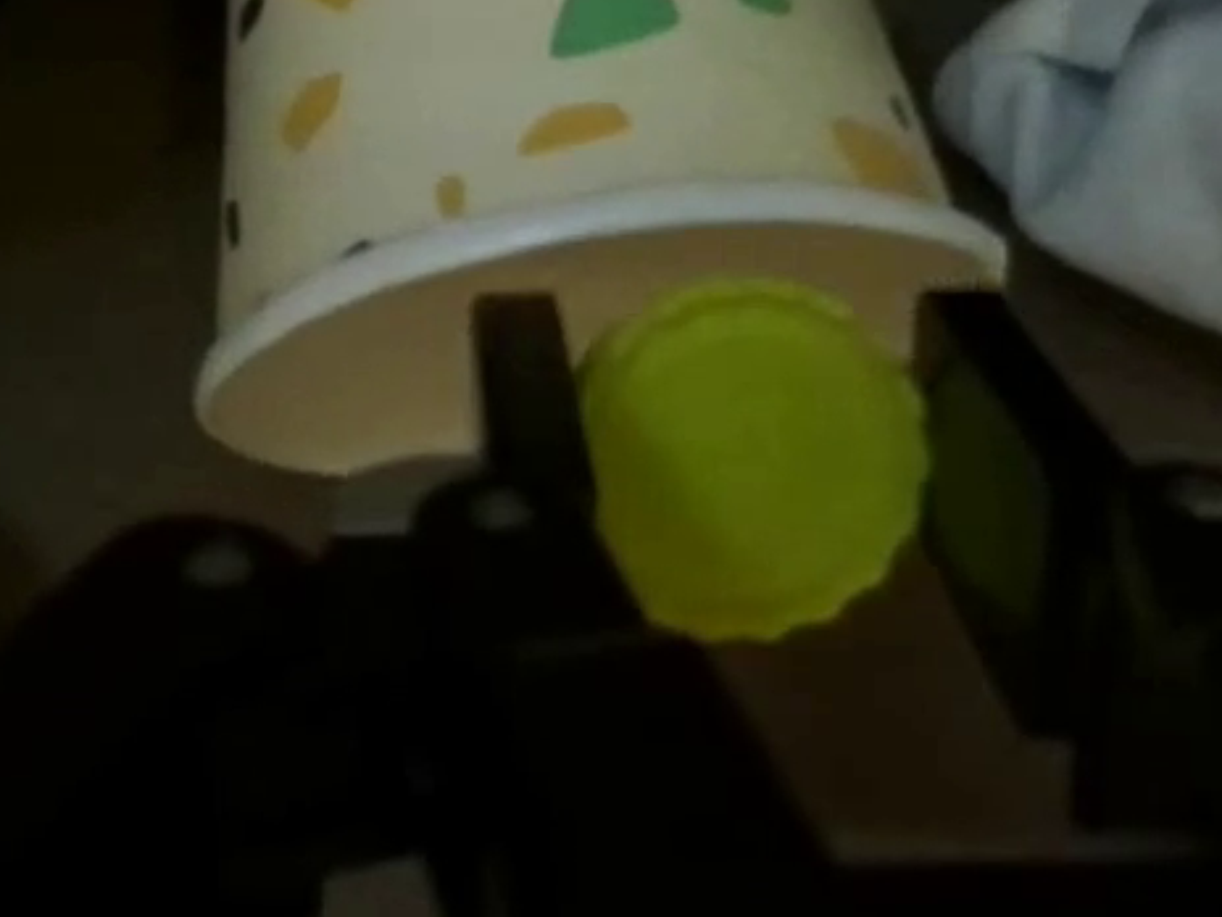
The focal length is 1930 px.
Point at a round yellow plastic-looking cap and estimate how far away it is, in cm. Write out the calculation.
Pixel: (746, 407)
Endpoints: (732, 282), (786, 631)
Apparent span = sqrt((786 - 732)**2 + (631 - 282)**2) = 353 px
Physical span ~ 3.0 cm
Distance = focal length * physical span / apparent span = 1930 * 3.0 / 353 = 16.4 cm
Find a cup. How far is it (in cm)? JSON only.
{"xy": [570, 104], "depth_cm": 19.1}
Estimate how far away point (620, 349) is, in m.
0.16
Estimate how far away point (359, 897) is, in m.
0.24
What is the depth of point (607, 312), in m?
0.20
